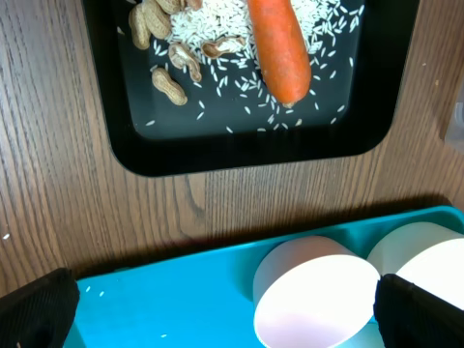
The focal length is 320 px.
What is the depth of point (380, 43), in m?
0.210
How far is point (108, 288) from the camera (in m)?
0.278
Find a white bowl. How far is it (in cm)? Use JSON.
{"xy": [442, 260], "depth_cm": 28.1}
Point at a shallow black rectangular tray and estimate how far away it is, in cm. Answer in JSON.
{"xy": [188, 145], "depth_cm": 22.9}
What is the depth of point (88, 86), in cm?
20.5
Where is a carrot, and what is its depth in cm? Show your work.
Location: (280, 43)
Edges: (258, 54), (304, 44)
Apparent size = √((304 − 258)² + (54 − 44)²) = 47 px
True size ≈ 2.8 cm
Distance from the camera = focal length × true size / apparent size = 320 × 2.8 / 47 = 19.1 cm
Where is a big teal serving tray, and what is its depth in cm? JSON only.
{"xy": [173, 303], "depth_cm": 30.1}
